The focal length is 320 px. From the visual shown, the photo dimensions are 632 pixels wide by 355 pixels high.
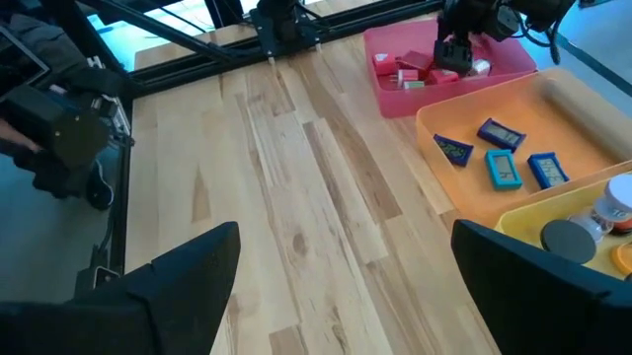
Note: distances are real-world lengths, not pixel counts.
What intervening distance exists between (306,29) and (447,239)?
1.753 feet

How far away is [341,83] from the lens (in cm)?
63.4

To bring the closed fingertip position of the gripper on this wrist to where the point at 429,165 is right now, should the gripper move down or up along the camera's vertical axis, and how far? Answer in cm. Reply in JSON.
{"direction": "up", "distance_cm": 3.8}

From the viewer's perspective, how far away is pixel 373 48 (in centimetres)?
63.9

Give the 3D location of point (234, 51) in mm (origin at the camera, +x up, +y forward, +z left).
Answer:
(275, 692, 190)

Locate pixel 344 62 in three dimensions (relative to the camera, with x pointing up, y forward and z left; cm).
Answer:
(24.2, 67.0, -4.7)

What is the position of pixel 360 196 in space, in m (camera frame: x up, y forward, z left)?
(-0.029, 0.481, -0.059)

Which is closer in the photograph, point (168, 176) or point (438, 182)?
point (438, 182)

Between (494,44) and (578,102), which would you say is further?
(494,44)

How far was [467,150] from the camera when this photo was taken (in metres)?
0.489

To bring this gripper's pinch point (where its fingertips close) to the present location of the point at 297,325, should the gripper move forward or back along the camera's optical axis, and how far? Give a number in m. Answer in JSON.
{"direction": "forward", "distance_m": 0.278}

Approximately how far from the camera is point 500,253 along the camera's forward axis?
82 mm

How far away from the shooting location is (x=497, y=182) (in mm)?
449

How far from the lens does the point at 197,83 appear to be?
0.686m

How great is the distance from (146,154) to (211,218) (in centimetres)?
20.8

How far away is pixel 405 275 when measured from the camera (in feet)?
1.335

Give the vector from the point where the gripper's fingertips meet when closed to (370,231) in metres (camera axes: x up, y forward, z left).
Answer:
(-0.057, 0.337, -0.058)

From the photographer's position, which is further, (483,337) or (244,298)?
(244,298)

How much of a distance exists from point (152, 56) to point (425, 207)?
2.332 ft

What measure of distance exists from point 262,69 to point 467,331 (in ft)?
1.977

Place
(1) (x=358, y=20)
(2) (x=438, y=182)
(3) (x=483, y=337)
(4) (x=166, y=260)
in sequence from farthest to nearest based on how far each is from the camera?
(1) (x=358, y=20), (2) (x=438, y=182), (3) (x=483, y=337), (4) (x=166, y=260)

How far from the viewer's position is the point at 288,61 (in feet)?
2.277

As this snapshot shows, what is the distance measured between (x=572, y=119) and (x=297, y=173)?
0.444m

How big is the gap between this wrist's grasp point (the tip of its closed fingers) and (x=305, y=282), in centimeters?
33.1

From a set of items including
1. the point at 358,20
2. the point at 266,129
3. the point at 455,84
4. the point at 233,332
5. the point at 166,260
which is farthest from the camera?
the point at 358,20

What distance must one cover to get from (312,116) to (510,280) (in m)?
0.532

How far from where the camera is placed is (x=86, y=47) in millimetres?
573
